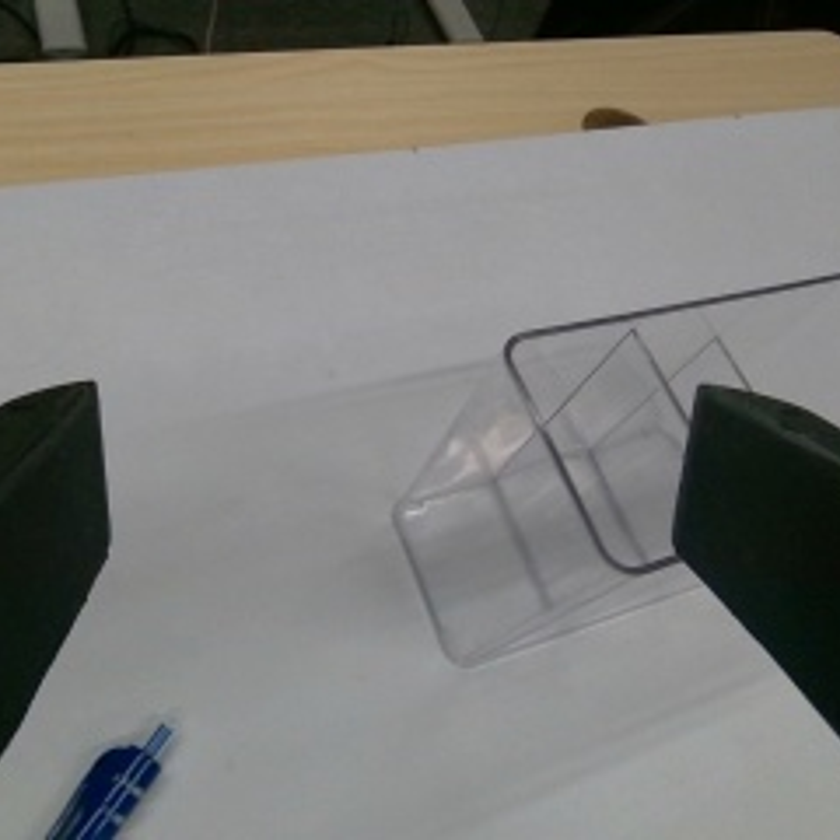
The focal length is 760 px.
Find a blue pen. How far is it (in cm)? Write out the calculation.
Location: (117, 778)
Edges: (89, 770), (138, 804)
Span in the image = sqrt((138 - 89)^2 + (804 - 770)^2) = 60 px
Actual span ≈ 1.6 cm
Distance from the camera = focal length * actual span / span in the image = 760 * 1.6 / 60 = 20.3 cm
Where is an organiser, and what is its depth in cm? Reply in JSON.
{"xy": [537, 505], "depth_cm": 17.5}
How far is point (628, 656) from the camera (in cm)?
25.7
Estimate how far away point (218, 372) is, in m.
0.278
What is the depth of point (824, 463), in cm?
7.9
